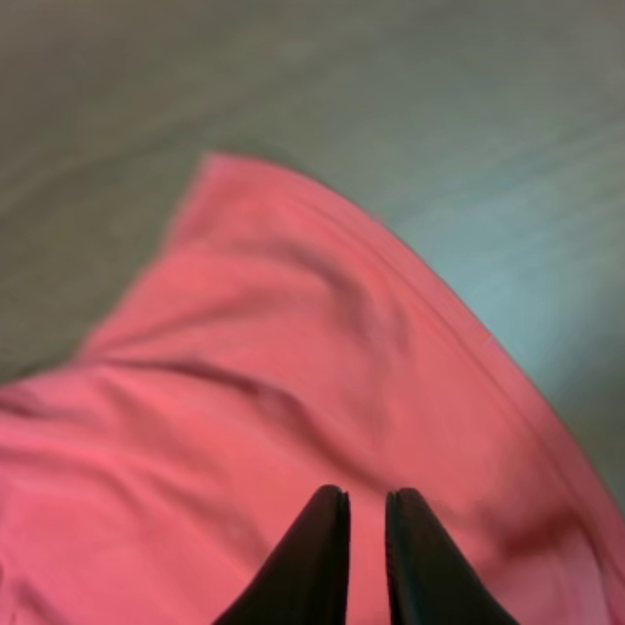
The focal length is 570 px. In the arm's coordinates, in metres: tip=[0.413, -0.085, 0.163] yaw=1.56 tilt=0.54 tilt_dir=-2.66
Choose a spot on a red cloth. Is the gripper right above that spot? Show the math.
Red cloth: pixel (82, 497)
Spot straight below the gripper: (467, 402)
Offset right in the picture ≈ -0.217 m
Offset up in the picture ≈ -0.063 m
Picture right, in the arm's axes = (cos(yaw), sin(yaw)) = (cos(1.56), sin(1.56)) = (0.011, 1.000)
Picture up, in the arm's axes = (-sin(yaw), cos(yaw)) = (-1.000, 0.011)
Move = offset right × picture right + offset up × picture up = -0.217 × (0.011, 1.000) + (-0.063) × (-1.000, 0.011) = (0.061, -0.218) m
Target = tip + move = (0.413, -0.085) + (0.061, -0.218) = (0.474, -0.303) m
Distance to move = √(0.061² + (-0.218)²) = 0.226 m
Lined up (within 0.02 m)? 0.226 ≥ 0.02, so no
